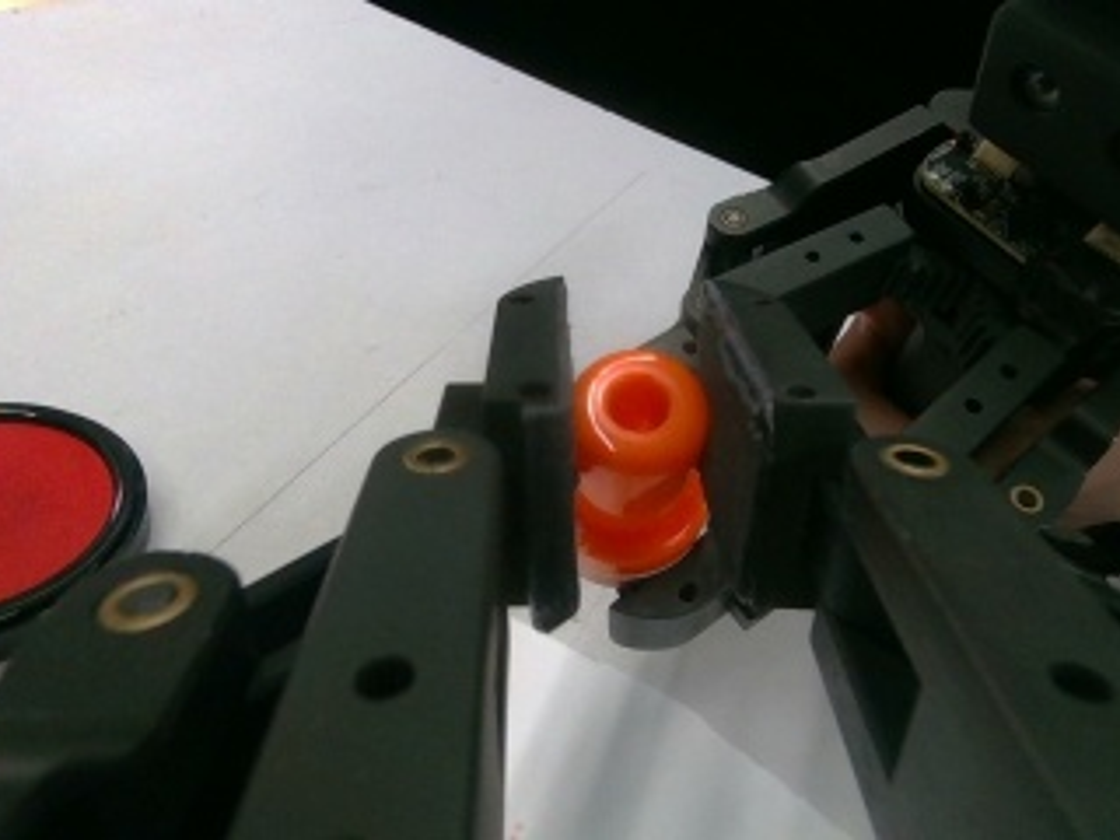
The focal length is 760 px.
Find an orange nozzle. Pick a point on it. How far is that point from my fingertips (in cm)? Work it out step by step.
Where the fingertips would meet: pixel (614, 387), depth ≈ 10.8 cm
Orange nozzle: pixel (638, 393), depth ≈ 10.1 cm
Ahead = object depth − fingertip depth = 10.1 − 10.8 = -0.7 cm
Right of the fingertips ≈ 0.3 cm
Down from the fingertips ≈ 0.1 cm
Total distance = √(ahead² + right² + down²) = √((-0.7)² + 0.3² + 0.1²) = 0.8 cm
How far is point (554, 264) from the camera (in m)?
0.334
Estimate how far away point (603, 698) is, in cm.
19.3
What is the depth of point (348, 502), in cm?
21.6
